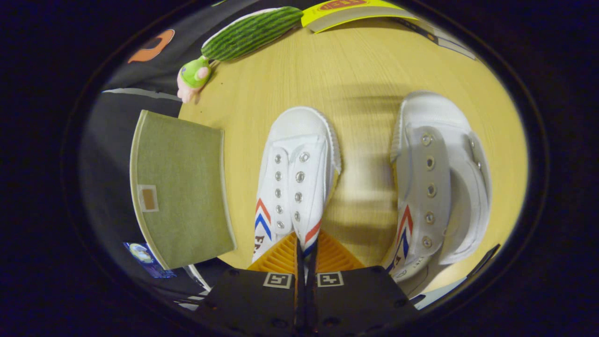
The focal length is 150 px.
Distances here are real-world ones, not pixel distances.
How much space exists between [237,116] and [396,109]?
26.1 cm

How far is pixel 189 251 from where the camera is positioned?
0.528ft

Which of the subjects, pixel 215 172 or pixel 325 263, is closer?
pixel 325 263

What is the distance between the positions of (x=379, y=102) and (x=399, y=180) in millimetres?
104

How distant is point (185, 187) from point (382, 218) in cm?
26.8

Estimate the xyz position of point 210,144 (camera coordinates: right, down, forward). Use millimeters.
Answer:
(-165, -61, 230)

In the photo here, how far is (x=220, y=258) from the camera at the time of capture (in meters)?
0.298

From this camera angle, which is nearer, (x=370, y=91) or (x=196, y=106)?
(x=370, y=91)

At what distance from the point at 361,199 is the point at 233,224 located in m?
0.233

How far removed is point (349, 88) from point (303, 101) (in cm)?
6.5

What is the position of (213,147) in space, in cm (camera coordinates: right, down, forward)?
(-16.2, -5.5, 23.7)

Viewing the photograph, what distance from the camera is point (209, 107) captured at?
1.035ft

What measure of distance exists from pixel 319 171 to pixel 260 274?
0.092m

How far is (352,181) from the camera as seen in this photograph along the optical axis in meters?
0.160

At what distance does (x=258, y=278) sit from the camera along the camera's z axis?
0.200 ft

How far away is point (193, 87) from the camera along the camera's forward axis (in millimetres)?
320

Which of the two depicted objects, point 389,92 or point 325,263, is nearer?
point 325,263

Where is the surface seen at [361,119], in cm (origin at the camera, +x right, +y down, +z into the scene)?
(6.5, -7.1, 15.3)

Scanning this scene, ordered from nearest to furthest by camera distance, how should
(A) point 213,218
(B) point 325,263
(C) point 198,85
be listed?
(B) point 325,263, (A) point 213,218, (C) point 198,85

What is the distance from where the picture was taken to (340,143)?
166mm

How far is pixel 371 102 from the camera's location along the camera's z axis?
0.481ft

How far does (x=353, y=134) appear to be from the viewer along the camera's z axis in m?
0.158

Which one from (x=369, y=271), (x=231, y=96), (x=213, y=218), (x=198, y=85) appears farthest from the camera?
(x=198, y=85)
